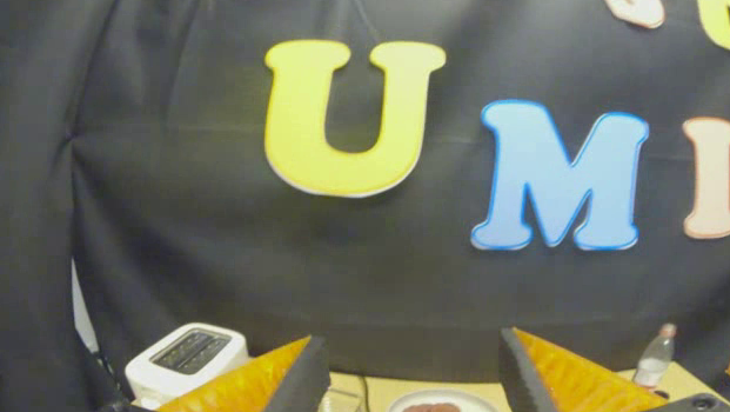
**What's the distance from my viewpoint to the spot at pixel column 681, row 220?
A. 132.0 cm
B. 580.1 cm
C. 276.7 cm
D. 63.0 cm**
D

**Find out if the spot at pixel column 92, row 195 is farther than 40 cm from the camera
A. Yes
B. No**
A

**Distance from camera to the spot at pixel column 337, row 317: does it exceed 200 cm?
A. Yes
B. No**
B

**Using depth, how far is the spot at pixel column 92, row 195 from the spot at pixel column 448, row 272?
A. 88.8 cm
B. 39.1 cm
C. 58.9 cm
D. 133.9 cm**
A

